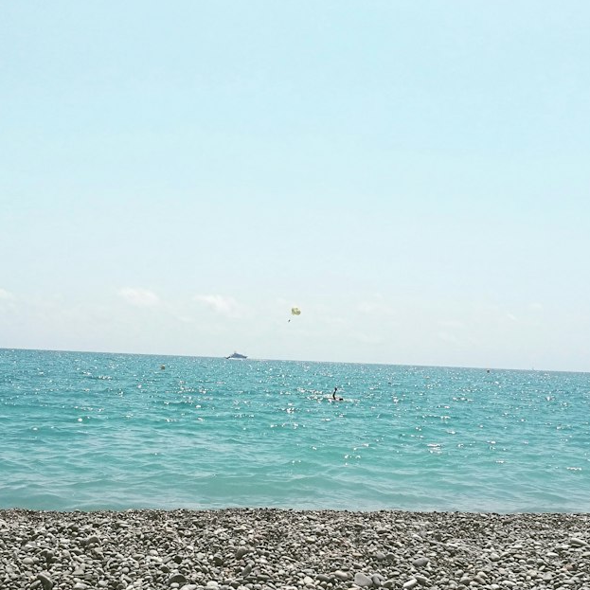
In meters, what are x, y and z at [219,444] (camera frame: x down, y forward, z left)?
(5.69, 26.47, 2.87)

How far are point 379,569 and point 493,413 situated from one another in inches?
1856

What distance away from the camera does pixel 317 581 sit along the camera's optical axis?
27.9ft

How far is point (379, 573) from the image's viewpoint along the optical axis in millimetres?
9021

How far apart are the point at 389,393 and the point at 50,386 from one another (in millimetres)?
36999

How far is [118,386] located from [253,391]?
1353cm

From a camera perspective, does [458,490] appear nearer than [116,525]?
No

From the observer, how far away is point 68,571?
27.9 feet

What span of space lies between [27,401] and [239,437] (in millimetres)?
20785

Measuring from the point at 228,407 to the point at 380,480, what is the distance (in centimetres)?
2733

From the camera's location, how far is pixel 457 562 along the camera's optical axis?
968 cm

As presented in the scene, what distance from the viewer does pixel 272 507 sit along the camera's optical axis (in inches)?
642

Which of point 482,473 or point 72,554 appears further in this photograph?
point 482,473

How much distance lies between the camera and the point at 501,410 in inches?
2286

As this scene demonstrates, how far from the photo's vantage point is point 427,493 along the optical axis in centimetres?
1898

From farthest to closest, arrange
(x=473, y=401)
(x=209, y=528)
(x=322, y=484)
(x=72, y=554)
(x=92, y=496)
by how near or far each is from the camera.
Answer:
(x=473, y=401) > (x=322, y=484) > (x=92, y=496) > (x=209, y=528) > (x=72, y=554)

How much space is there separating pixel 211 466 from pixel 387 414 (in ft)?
91.8

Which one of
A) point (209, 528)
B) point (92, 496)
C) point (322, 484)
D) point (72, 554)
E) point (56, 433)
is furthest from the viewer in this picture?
point (56, 433)

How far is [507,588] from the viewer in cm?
879

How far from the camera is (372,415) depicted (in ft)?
152

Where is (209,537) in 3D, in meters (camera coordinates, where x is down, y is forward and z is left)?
(3.53, 10.10, 1.23)

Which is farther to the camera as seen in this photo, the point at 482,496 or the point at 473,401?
the point at 473,401

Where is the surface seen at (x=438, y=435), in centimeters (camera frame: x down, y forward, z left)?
(684, 3442, -689)
